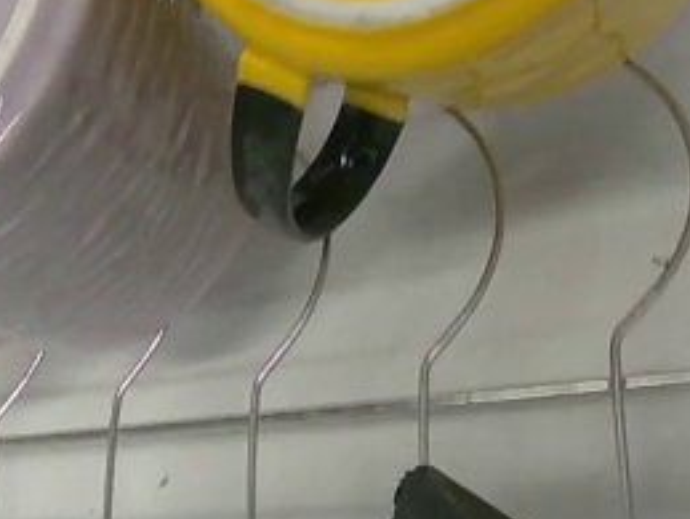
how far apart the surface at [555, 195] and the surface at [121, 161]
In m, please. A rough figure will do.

0.12

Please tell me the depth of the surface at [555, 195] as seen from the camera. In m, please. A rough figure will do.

0.27

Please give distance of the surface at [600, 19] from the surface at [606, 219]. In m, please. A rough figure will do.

0.10

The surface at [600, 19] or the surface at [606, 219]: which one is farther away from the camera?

surface at [606, 219]

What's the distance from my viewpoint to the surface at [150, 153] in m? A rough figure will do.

0.20

